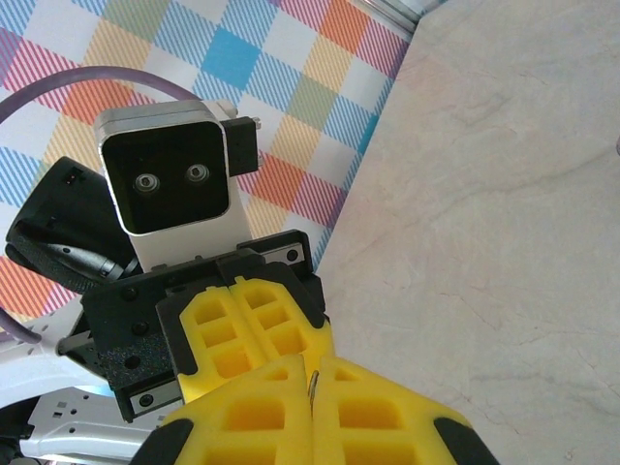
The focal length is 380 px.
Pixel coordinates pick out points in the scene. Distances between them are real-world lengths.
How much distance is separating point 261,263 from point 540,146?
0.342 meters

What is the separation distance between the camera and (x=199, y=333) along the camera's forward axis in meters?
0.122

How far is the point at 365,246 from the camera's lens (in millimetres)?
601

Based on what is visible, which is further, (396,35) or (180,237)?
(396,35)

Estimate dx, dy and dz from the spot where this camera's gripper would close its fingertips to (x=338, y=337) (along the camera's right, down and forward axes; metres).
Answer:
(0.049, 0.121, 0.481)

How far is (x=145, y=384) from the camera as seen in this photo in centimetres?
16.4

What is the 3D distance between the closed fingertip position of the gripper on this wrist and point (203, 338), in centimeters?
4.5

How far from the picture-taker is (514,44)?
45.9cm

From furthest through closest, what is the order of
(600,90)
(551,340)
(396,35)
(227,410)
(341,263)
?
(396,35) > (341,263) > (600,90) > (551,340) > (227,410)

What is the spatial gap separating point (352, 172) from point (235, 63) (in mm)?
317

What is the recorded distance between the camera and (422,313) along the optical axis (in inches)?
16.99

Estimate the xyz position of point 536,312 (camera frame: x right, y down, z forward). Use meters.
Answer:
(0.191, 0.065, 0.312)

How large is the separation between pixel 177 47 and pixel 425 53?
1.448 feet

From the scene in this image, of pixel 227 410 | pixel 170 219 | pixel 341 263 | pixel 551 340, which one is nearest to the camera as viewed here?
pixel 227 410

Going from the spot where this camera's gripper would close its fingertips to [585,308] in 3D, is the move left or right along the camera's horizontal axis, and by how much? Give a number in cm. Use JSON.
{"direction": "right", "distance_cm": 20.6}

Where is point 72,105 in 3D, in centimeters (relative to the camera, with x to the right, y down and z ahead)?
(-39.6, -21.9, 64.0)

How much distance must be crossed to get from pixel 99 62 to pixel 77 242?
583mm

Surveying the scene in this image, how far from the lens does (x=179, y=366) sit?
112 mm

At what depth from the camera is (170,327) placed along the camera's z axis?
12.5 cm

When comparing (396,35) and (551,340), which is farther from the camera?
(396,35)

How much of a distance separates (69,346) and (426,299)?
348 mm

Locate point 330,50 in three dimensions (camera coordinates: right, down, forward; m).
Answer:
(0.052, -0.371, 0.768)

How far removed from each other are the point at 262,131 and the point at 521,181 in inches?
19.63

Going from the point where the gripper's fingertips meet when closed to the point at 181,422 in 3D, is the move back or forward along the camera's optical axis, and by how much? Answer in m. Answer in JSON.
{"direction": "back", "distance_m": 0.029}

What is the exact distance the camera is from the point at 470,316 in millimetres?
370

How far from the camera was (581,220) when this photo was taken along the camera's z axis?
12.04 inches

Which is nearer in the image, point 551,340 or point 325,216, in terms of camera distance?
point 551,340
